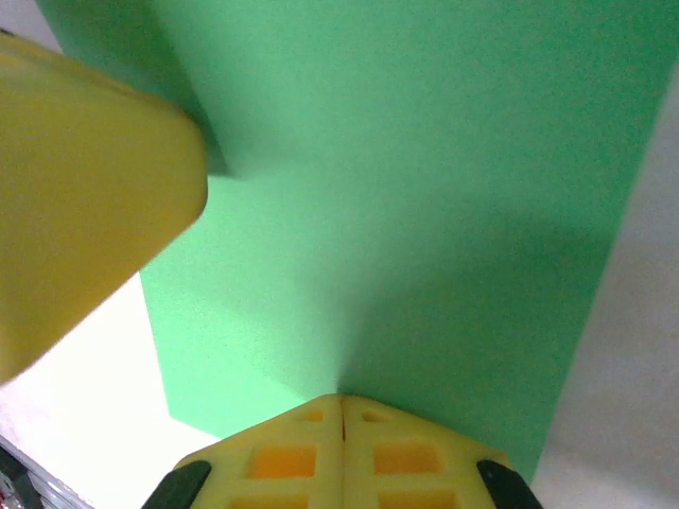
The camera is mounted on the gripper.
### Give the depth of the spot at pixel (274, 117) relative to the camera.
approximately 69 mm

### Give the depth of the spot at pixel (324, 59) relative to the camera.
approximately 60 mm

### Give the depth of the spot at pixel (367, 388) relative to the camera.
approximately 86 mm

### Give the depth of the spot at pixel (415, 381) relative to the camera.
approximately 78 mm

### Give the depth of the spot at pixel (453, 224) relative to the camera.
approximately 62 mm

